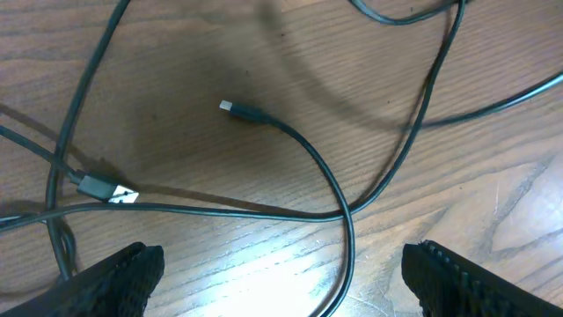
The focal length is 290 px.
The distance between the lens and the larger plug @ 104,187 is 6.6 inches.
The distance from the camera to pixel 81,69 comes out to 7.0 inches.
The distance from the camera to pixel 392,217 is 8.2 inches.
Measured in 3D, the distance from pixel 514,142 to pixel 348,210 is 6.2 inches.
Measured from the camera, pixel 279,202 is 7.6 inches away.
